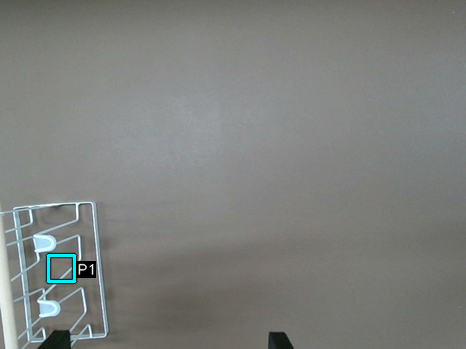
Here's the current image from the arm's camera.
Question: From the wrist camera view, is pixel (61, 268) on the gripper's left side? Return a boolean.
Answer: true

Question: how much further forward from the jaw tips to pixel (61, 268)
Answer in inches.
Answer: 14.5 in

